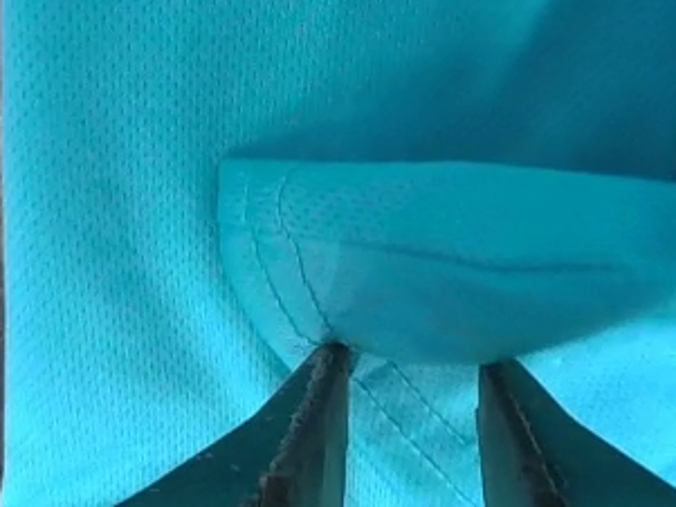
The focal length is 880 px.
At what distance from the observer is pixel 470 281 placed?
0.424ft

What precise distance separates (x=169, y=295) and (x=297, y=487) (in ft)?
0.193

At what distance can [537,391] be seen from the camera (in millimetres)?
118

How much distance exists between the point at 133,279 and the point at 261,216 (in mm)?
24

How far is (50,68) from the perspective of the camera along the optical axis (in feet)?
0.438

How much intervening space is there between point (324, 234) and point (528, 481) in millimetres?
57

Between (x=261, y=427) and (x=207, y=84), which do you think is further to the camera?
(x=207, y=84)

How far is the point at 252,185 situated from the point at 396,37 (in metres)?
0.031

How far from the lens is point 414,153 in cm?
13.9

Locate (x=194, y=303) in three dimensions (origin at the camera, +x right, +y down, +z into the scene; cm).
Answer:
(-2.3, 0.8, 14.5)

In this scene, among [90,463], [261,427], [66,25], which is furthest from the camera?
[90,463]

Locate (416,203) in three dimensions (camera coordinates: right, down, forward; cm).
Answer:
(1.2, -0.7, 13.0)

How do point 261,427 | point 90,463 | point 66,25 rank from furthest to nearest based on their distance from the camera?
1. point 90,463
2. point 66,25
3. point 261,427

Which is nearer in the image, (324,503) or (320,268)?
(324,503)

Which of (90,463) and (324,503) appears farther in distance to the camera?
(90,463)

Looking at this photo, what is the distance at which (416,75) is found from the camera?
0.442ft

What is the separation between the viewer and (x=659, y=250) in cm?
12.3

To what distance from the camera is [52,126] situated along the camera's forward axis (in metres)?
0.136

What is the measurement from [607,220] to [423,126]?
0.032 metres

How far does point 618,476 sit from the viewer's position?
87 mm

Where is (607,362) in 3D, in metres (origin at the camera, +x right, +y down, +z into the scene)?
(0.045, 0.018, 0.144)

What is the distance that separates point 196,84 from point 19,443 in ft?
0.229

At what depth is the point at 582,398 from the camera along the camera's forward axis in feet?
0.484
